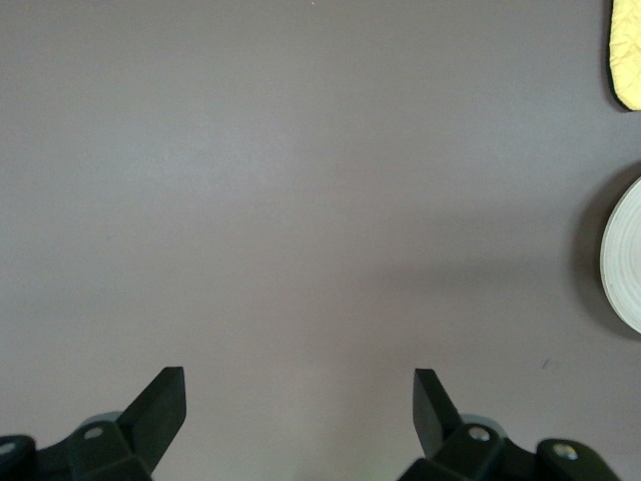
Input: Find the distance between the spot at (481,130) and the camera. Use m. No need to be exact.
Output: 0.59 metres
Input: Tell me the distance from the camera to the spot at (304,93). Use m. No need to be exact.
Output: 0.59 metres
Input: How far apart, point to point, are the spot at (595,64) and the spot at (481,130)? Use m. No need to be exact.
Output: 0.19 metres
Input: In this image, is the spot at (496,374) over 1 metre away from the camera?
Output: No
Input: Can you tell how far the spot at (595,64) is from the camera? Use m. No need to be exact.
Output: 0.57 metres
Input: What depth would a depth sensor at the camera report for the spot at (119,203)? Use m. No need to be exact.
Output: 0.62 metres
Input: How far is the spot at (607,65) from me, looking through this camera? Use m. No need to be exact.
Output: 0.57 metres
